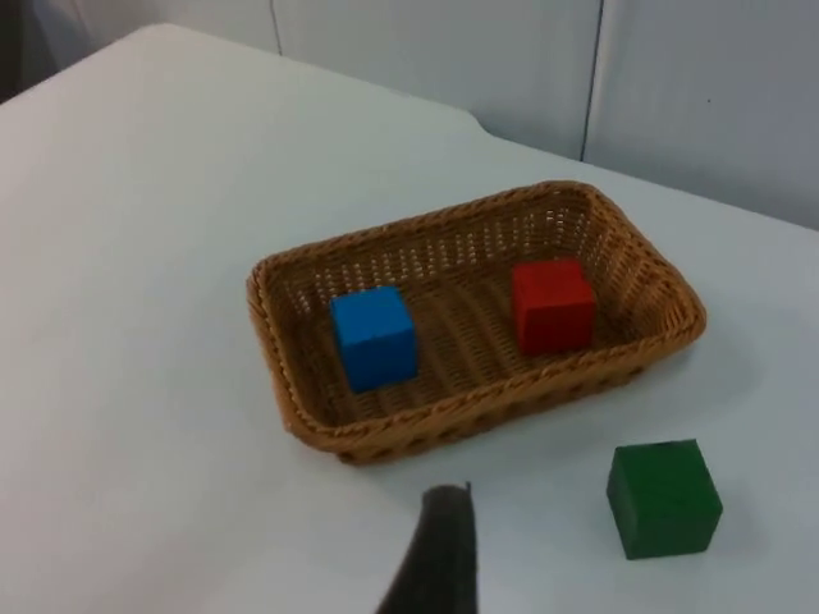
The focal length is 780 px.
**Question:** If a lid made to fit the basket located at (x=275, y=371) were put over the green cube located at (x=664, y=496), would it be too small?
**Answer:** No

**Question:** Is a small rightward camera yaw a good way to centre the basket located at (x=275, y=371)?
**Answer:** No

